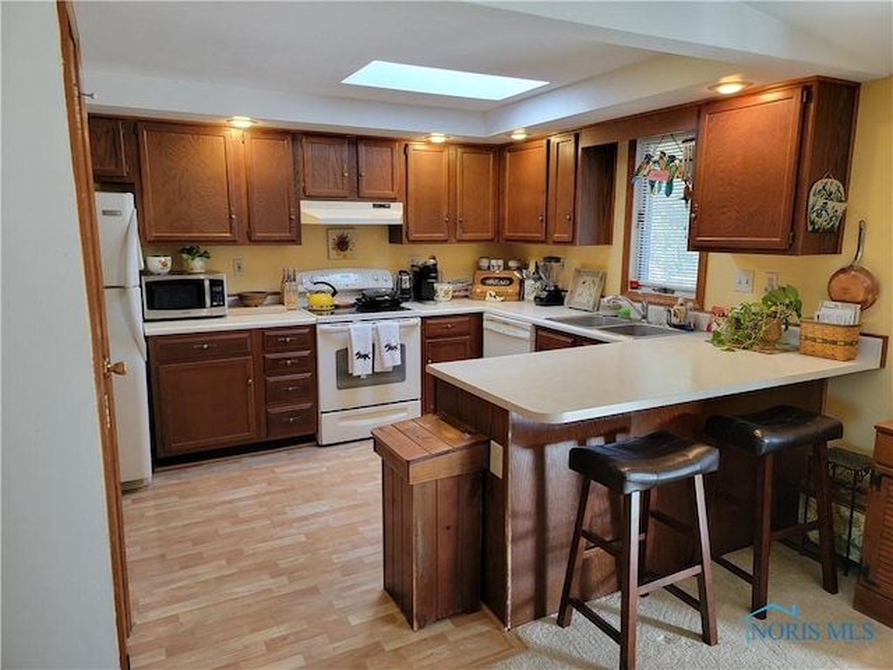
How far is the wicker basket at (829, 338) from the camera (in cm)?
271.4
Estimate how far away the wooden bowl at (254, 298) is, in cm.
432.0
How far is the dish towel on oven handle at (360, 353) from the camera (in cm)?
407.0
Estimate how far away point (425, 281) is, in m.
4.793
